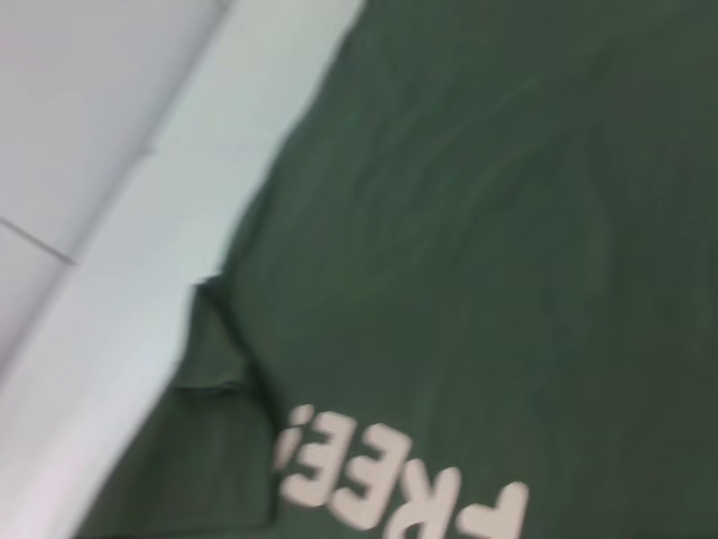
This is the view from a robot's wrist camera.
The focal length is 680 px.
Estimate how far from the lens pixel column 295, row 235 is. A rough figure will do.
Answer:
roughly 523 mm
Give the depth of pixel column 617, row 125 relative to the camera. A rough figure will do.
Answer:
roughly 390 mm
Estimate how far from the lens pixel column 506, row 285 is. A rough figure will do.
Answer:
roughly 376 mm
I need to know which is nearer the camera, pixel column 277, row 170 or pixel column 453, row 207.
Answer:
pixel column 453, row 207
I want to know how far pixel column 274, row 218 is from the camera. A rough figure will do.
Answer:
roughly 552 mm
